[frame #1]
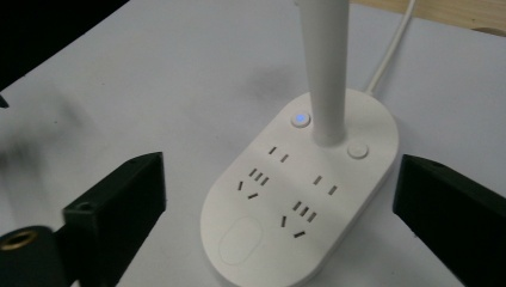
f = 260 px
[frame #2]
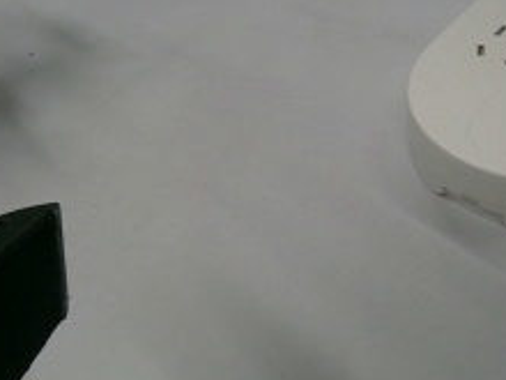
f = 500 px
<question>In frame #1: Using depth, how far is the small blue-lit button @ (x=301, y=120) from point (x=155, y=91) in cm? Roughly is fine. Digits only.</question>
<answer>21</answer>
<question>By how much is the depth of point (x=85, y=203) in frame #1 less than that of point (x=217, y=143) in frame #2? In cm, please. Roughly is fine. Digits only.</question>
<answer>19</answer>
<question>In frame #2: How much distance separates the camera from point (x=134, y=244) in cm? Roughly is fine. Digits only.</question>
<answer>23</answer>
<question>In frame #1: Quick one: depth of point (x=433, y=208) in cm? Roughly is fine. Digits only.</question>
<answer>8</answer>
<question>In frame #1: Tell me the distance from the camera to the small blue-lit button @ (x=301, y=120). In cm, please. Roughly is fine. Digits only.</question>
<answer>22</answer>
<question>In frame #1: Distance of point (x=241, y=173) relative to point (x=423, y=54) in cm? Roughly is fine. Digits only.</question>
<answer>22</answer>
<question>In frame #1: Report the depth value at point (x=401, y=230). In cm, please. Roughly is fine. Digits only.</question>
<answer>18</answer>
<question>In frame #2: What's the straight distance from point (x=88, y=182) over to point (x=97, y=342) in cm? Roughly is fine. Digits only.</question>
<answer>9</answer>
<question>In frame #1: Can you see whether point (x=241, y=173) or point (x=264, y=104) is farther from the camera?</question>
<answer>point (x=264, y=104)</answer>
